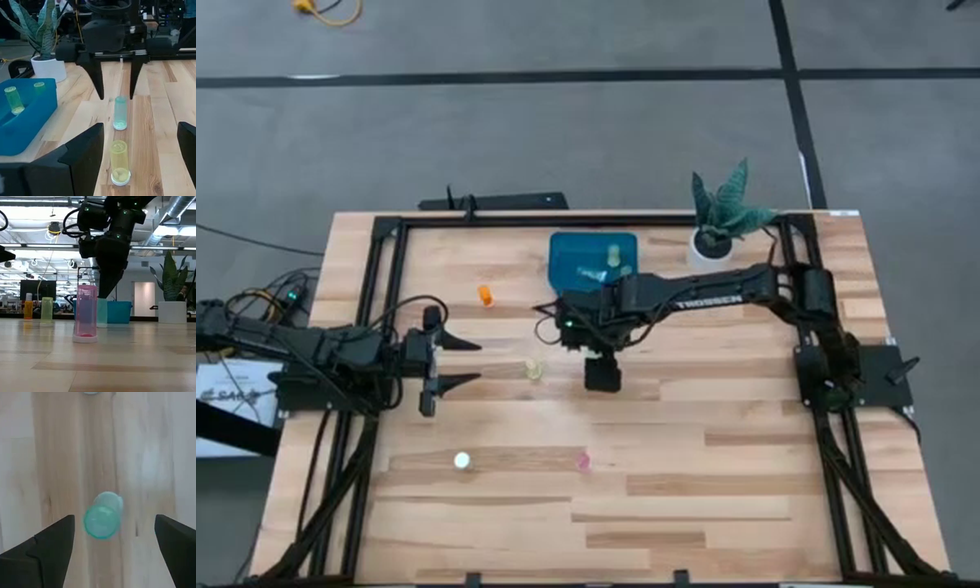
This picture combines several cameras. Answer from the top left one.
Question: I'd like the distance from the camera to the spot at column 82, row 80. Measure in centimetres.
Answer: 59.3 centimetres

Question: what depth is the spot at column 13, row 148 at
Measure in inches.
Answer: 12.2 inches

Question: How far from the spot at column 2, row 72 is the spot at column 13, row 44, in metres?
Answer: 2.371 metres

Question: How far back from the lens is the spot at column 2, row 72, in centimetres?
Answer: 395.3 centimetres

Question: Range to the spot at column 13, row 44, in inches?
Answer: 234.0 inches

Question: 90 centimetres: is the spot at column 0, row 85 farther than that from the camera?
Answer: no

